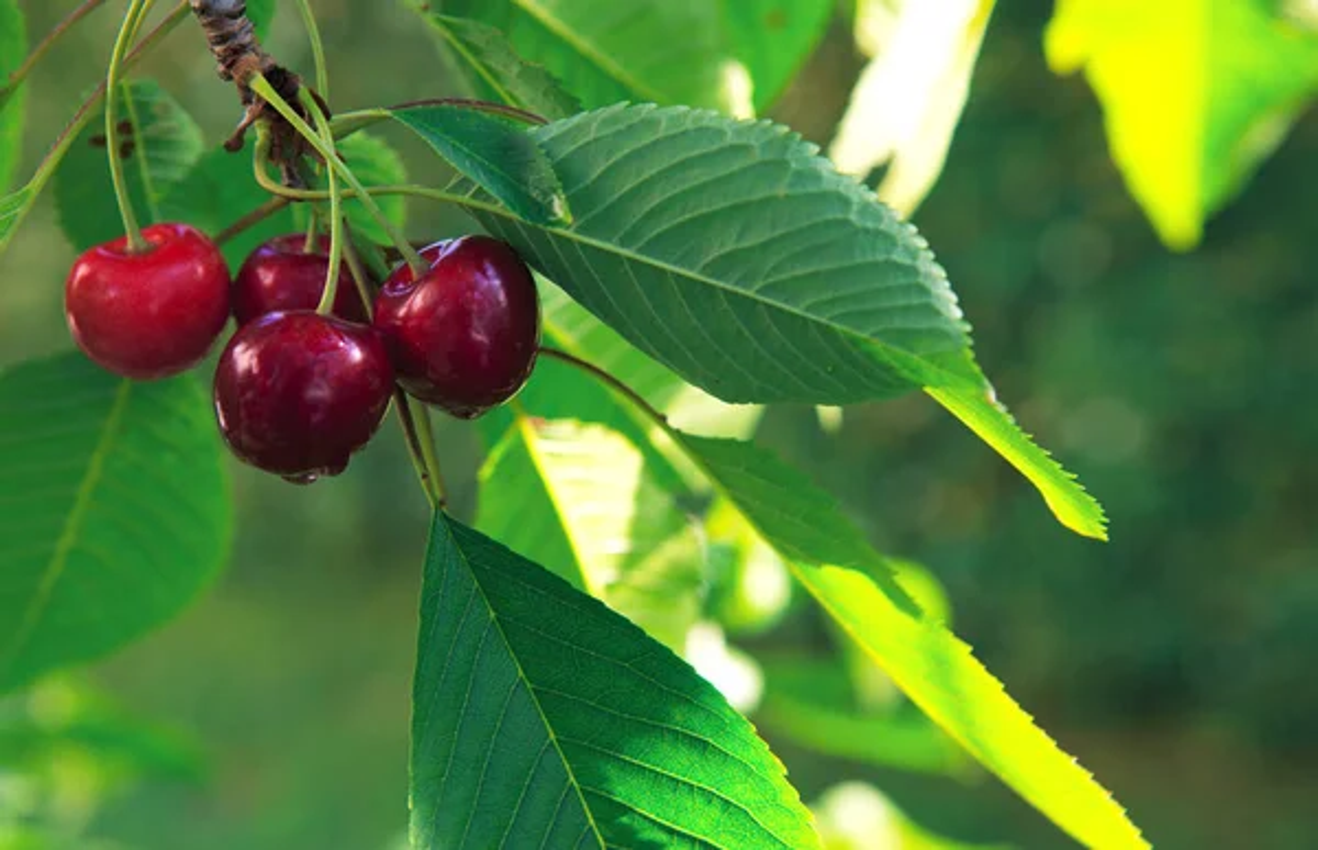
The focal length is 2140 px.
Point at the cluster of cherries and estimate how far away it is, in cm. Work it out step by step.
Position in the image: (302, 348)
Edge pixels: (69, 321), (534, 352)
Size in pixels = √((534 - 69)² + (352 - 321)²) = 466 px
Real size ≈ 6.4 cm
Distance = focal length × real size / size in pixels = 2140 × 6.4 / 466 = 29.4 cm
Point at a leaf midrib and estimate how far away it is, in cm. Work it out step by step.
Position in the image: (741, 293)
Edge pixels: (464, 196), (978, 385)
Size in pixels = √((978 - 464)² + (385 - 196)²) = 548 px
Real size ≈ 6.7 cm
Distance = focal length × real size / size in pixels = 2140 × 6.7 / 548 = 26.2 cm
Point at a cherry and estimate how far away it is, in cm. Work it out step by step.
Position in the image: (462, 326)
Edge pixels: (453, 414), (473, 236)
Size in pixels = √((473 - 453)² + (414 - 236)²) = 179 px
Real size ≈ 2.4 cm
Distance = focal length × real size / size in pixels = 2140 × 2.4 / 179 = 28.7 cm
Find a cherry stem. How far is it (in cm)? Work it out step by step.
Position in the image: (332, 214)
Edge pixels: (313, 97), (332, 310)
Size in pixels = √((332 - 313)² + (310 - 97)²) = 214 px
Real size ≈ 2.9 cm
Distance = focal length × real size / size in pixels = 2140 × 2.9 / 214 = 29.0 cm
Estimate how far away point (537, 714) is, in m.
0.29
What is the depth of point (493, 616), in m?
0.30
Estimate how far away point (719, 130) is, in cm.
28.4
